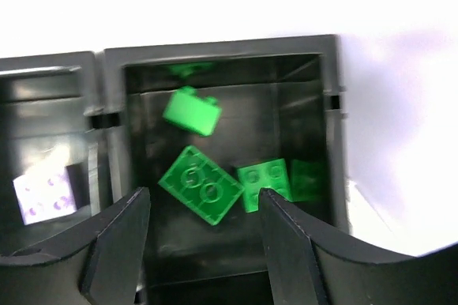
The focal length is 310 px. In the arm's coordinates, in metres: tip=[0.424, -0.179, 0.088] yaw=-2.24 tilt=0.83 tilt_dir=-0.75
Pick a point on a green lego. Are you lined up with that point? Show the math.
Green lego: at (195, 180)
Spot straight below the gripper: (196, 180)
Error right in the picture ≈ -0.001 m
Error up in the picture ≈ 0.000 m
Picture right, in the arm's axes = (cos(yaw), sin(yaw)) = (cos(-2.24), sin(-2.24)) = (-0.620, -0.784)
Picture up, in the arm's axes = (-sin(yaw), cos(yaw)) = (0.784, -0.620)
Move = error right · picture right + error up · picture up = -0.001 · (-0.620, -0.784) + 0.000 · (0.784, -0.620) = (0.001, 0.001) m
Target = tip + move = (0.424, -0.179) + (0.001, 0.001) = (0.425, -0.178) m
Length of the move = √(0.001² + 0.001²) = 0.001 m
Lined up (within 0.02 m)? 0.001 < 0.02, so yes
